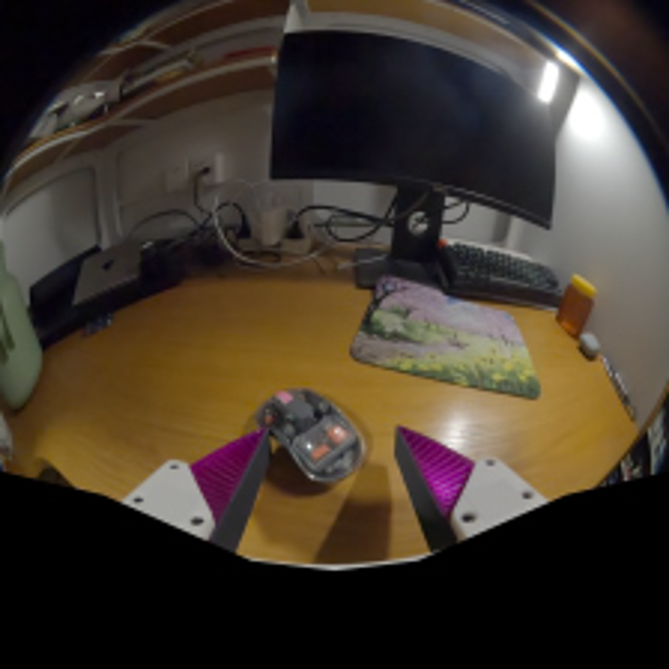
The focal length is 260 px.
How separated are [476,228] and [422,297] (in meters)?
0.429

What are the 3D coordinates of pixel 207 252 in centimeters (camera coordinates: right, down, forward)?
(-30.6, -19.5, 55.4)

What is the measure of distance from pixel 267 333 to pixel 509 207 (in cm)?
47.2

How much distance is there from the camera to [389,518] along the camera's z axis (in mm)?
158

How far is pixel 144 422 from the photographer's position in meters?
0.200

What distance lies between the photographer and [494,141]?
28.8 cm

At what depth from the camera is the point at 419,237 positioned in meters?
0.503

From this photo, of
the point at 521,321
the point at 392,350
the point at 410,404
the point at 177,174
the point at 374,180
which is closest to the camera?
the point at 410,404

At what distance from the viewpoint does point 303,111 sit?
28.9 cm

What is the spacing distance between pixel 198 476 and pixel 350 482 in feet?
0.427

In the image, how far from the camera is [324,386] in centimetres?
26.6

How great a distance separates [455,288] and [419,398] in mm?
259

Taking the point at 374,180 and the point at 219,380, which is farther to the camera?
the point at 374,180

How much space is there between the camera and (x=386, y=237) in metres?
0.655

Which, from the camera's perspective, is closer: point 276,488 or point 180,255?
point 276,488

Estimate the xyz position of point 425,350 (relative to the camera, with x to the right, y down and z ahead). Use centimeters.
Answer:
(11.4, 2.2, 31.6)

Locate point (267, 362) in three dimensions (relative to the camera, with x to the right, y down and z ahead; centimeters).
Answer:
(-7.7, 3.3, 28.9)

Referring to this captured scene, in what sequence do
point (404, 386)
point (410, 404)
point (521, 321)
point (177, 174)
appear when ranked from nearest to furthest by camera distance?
point (410, 404) < point (404, 386) < point (521, 321) < point (177, 174)

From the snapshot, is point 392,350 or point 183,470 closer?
point 183,470

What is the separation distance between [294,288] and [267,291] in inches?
1.81

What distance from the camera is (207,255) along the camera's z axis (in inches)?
21.48

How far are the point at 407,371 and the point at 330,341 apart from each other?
102mm

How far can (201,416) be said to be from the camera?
220 mm
